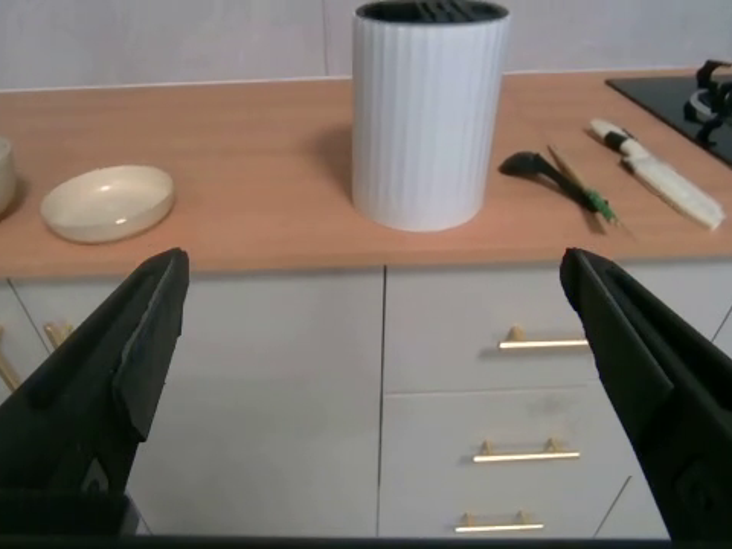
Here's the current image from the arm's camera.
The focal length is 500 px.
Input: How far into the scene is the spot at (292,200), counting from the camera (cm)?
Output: 47.8 cm.
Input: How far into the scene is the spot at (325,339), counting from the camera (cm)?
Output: 48.6 cm.
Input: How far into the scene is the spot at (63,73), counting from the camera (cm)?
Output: 78.6 cm.
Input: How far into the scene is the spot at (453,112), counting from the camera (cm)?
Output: 37.3 cm.
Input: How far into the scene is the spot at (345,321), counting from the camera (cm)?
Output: 47.2 cm.
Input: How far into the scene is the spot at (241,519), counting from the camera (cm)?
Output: 72.3 cm.
